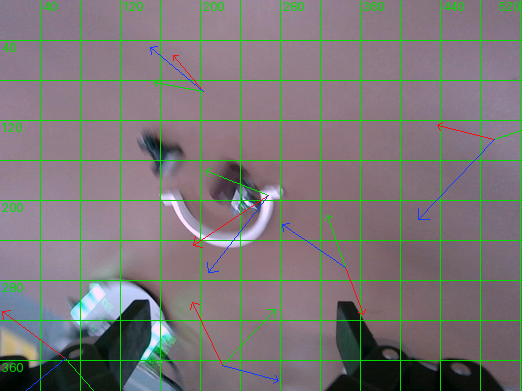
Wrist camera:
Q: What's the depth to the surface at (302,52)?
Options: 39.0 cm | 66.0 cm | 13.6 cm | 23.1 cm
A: 39.0 cm
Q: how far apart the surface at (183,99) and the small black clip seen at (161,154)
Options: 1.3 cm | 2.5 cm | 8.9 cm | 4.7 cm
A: 8.9 cm
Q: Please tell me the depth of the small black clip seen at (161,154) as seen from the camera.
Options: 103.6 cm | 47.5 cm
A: 47.5 cm
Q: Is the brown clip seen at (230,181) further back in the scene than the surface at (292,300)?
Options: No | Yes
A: No
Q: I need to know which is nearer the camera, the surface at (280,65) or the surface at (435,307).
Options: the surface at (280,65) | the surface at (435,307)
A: the surface at (280,65)
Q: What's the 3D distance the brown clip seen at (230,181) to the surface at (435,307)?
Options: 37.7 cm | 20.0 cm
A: 37.7 cm
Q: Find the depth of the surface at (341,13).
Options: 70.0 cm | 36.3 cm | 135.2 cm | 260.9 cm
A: 36.3 cm
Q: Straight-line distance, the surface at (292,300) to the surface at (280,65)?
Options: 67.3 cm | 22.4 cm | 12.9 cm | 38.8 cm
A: 38.8 cm
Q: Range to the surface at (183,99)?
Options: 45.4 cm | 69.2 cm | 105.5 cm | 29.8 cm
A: 45.4 cm
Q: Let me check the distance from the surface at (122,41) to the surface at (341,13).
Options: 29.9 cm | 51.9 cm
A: 29.9 cm
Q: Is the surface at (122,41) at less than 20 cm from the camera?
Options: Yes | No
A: No
